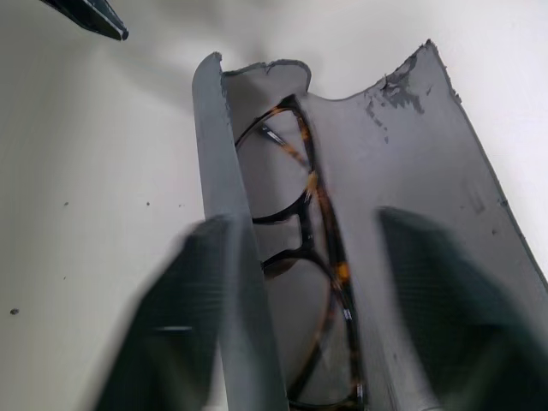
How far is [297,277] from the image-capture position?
144 millimetres

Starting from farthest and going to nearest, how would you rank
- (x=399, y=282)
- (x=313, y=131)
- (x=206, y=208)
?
(x=313, y=131), (x=206, y=208), (x=399, y=282)

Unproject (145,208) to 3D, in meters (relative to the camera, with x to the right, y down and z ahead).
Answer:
(-0.053, 0.001, 0.145)

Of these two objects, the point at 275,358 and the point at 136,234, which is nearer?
the point at 275,358

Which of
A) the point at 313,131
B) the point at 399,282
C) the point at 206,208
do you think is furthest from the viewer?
the point at 313,131

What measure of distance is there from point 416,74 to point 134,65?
5.53 inches

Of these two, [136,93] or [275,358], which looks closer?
[275,358]

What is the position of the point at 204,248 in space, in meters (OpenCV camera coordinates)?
(-0.016, 0.010, 0.081)

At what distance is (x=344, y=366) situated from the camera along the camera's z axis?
13.0cm

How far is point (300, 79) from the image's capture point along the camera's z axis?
0.182m

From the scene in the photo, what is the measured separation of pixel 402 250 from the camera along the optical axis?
85mm

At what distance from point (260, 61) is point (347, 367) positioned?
0.157 meters

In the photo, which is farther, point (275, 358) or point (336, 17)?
point (336, 17)

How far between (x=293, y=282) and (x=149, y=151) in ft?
0.290

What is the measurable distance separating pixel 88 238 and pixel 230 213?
0.067 m

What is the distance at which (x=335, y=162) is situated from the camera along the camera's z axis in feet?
0.553

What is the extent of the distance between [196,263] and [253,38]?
6.25 inches

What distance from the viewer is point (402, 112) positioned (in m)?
0.166

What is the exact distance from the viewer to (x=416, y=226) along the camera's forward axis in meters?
0.082

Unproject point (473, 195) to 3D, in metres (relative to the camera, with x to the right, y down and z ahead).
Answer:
(0.081, -0.004, 0.133)

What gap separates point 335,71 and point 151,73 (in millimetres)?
100

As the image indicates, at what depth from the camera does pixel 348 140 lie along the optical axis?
17.4cm

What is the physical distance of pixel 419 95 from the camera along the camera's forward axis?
0.159 meters
